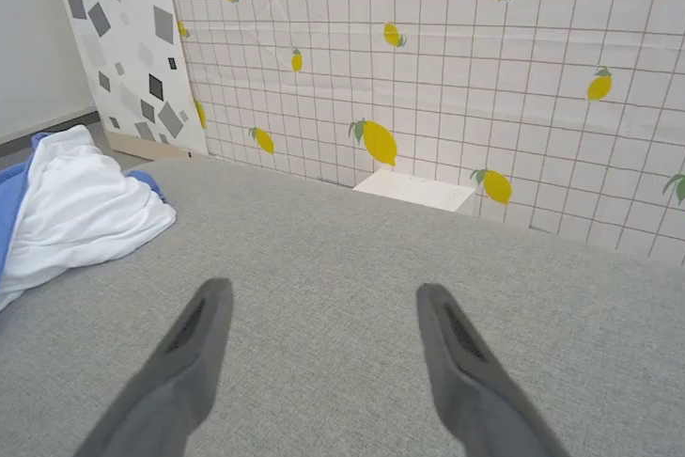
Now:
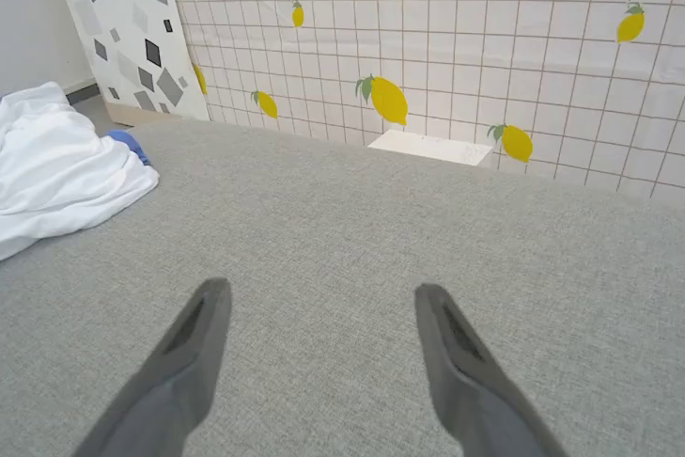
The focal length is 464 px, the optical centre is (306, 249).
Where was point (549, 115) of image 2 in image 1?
[526, 162]
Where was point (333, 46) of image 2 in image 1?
[328, 91]
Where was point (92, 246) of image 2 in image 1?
[119, 276]
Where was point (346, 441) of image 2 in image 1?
[348, 445]
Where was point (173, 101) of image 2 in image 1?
[173, 132]
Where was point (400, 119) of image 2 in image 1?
[390, 160]
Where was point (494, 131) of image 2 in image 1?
[477, 174]
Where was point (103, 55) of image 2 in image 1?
[107, 87]
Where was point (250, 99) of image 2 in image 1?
[248, 134]
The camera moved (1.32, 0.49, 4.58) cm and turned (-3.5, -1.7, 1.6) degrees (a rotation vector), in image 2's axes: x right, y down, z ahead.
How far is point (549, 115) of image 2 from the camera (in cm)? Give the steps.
Same point in image 1: (526, 162)
Lens distortion: small
With the camera's turn undone = (526, 162) rotated by (3.5, 1.7, -1.6) degrees = (543, 124)
Parallax in y = 124 - 115 = 9 px, too small to triangulate
Depth ≈ 74.9 cm
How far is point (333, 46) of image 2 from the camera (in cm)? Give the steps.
Same point in image 1: (328, 91)
Lens distortion: small
With the camera's turn undone = (328, 91) rotated by (3.5, 1.7, -1.6) degrees = (338, 58)
Parallax in y = 58 - 46 = 12 px
Pixels from centre = 58 - 249 = -191 px
Depth = (focal length × move down - pixels from centre × move ahead) / parallax = (464 × 0.49 - (-191) × 4.58) / 12 = (227.36 - (-874.78)) / 12 = 1102.14 / 12 = 91.8 cm
